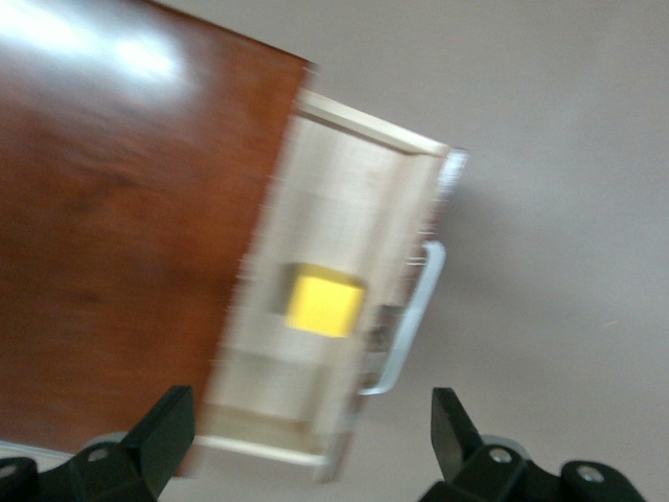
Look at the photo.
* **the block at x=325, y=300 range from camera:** 355 mm
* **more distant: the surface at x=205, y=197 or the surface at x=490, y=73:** the surface at x=490, y=73
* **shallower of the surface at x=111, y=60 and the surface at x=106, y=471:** the surface at x=106, y=471
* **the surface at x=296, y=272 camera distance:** 390 mm
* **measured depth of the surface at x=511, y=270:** 552 mm
